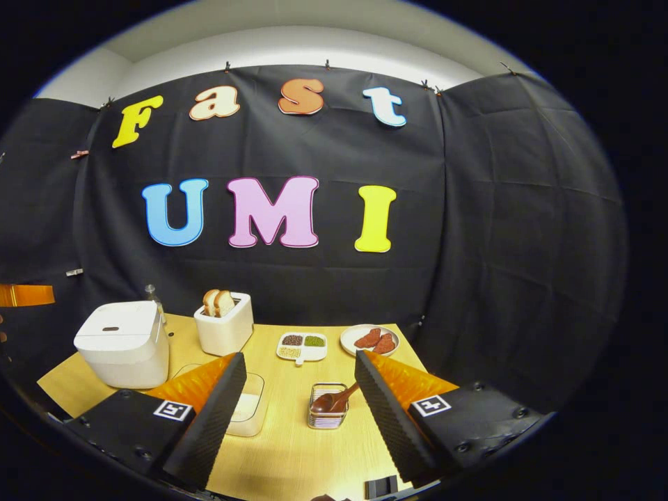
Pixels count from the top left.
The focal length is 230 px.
Query: Work out how far the spot at (266, 236) is from the rice cooker @ (124, 344). Round it.
Result: 66 cm
Query: distance camera the rice cooker @ (124, 344)
Round it.
Result: 28 cm
Query: Quick one: depth of the chopstick holder @ (328, 418)? Round it.
Result: 31 cm
